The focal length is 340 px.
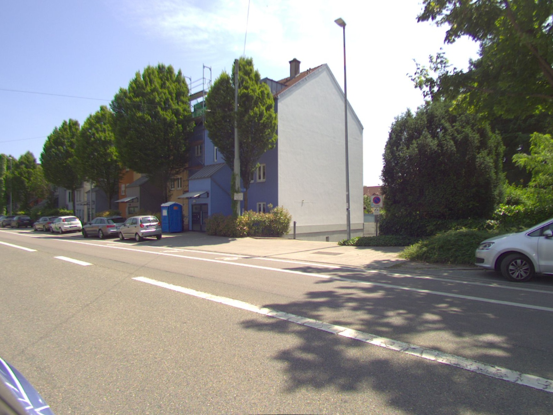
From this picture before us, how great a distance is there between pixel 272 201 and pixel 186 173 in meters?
11.3

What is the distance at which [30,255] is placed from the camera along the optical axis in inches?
506

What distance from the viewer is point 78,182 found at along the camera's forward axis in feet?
141

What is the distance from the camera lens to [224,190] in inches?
1012

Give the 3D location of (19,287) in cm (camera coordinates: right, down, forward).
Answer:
(-512, 156, 706)

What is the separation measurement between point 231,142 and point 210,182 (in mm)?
4499

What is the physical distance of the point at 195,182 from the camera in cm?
2617

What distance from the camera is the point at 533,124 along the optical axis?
22972 millimetres

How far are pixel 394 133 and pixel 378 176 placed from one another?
7.15 ft

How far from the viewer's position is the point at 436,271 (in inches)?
361

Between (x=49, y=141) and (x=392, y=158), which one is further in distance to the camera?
(x=49, y=141)

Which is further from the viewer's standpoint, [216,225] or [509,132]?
[509,132]

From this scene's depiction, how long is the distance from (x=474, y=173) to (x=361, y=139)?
1856 centimetres

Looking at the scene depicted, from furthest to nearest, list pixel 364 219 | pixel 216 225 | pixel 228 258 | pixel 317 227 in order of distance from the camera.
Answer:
1. pixel 364 219
2. pixel 317 227
3. pixel 216 225
4. pixel 228 258

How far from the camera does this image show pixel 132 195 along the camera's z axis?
3369 cm

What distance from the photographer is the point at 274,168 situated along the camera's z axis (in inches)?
943

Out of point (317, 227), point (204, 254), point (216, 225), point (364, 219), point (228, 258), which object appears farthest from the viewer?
point (364, 219)

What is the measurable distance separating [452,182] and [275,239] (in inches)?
424

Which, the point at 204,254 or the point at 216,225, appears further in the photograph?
the point at 216,225

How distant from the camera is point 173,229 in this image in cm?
2563

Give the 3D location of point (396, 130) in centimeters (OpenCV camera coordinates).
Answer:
(570, -352, 1612)

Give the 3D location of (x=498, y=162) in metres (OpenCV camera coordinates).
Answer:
(10.05, -2.00, 15.25)

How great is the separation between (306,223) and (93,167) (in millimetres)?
22904
